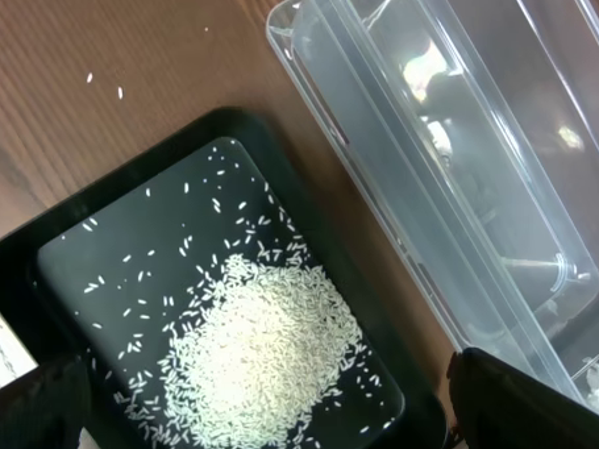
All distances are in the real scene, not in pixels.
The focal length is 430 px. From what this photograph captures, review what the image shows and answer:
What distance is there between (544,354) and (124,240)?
0.260 m

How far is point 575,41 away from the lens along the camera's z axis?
0.878ft

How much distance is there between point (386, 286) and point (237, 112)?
0.167 metres

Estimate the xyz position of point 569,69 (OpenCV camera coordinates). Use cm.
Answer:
(16.7, -9.7, 27.6)

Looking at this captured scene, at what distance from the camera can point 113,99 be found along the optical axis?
277mm

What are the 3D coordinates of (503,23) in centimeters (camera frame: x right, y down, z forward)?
(13.3, -13.2, 28.9)

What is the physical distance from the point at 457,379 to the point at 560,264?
33.1 centimetres

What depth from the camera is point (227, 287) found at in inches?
11.51

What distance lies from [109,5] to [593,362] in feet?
1.293

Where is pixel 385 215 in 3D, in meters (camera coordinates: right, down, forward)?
(0.063, -0.007, 0.323)

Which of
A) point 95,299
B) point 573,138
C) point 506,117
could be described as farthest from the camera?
point 506,117

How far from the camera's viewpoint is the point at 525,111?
332 millimetres

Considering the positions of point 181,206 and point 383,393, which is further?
point 383,393

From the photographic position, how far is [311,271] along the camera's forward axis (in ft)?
1.017

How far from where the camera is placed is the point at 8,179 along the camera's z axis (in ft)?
0.849

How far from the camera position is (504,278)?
9.45 inches

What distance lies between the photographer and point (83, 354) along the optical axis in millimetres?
268

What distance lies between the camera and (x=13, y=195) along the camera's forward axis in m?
0.260

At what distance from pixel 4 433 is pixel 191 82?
263 millimetres

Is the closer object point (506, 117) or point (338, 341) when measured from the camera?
point (338, 341)

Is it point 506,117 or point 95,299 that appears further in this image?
point 506,117

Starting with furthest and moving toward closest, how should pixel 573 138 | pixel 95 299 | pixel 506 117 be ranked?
pixel 506 117, pixel 573 138, pixel 95 299

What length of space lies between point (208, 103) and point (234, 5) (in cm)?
7.4
